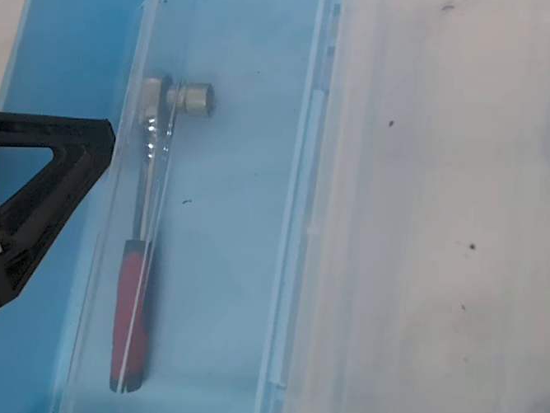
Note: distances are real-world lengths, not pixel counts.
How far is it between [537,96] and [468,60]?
0.033 m

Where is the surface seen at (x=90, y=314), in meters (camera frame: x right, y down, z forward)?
(-0.097, 0.052, 0.289)

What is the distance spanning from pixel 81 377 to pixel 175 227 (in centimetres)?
8.7

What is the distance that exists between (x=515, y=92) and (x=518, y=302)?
8.3cm

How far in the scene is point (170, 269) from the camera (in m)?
0.282

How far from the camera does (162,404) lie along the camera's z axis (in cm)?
27.0

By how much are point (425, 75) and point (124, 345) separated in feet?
0.621

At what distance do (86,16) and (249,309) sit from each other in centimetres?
16.4

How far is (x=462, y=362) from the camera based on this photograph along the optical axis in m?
0.229

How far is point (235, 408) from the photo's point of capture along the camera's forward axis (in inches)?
10.15

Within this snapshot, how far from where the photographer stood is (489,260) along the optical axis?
232 millimetres

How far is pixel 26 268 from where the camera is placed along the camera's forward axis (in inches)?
7.41

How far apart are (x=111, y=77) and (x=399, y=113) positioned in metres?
0.159

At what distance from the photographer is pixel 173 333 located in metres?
0.275

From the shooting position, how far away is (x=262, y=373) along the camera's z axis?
0.255 m

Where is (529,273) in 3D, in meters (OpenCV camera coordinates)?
(0.101, 0.024, 0.226)

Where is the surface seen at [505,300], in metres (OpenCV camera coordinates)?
(0.092, 0.035, 0.227)

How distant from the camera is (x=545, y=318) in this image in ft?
0.725
